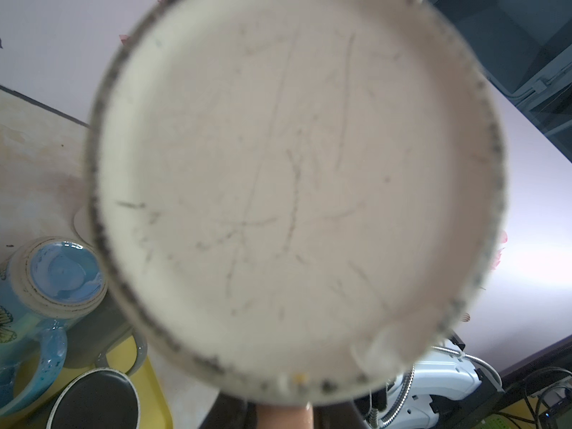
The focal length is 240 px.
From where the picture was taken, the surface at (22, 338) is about 21 cm away.
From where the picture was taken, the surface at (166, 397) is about 38 cm away.
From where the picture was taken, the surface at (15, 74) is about 44 cm away.
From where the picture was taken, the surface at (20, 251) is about 21 cm away.
